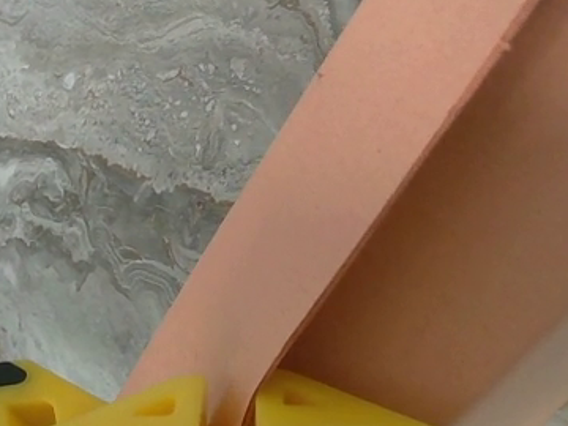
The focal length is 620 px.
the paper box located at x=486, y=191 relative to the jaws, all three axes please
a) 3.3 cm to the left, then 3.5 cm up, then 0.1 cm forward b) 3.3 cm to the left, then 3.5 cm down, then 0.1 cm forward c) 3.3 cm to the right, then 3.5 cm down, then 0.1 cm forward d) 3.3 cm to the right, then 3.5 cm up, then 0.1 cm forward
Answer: d) 3.3 cm to the right, then 3.5 cm up, then 0.1 cm forward
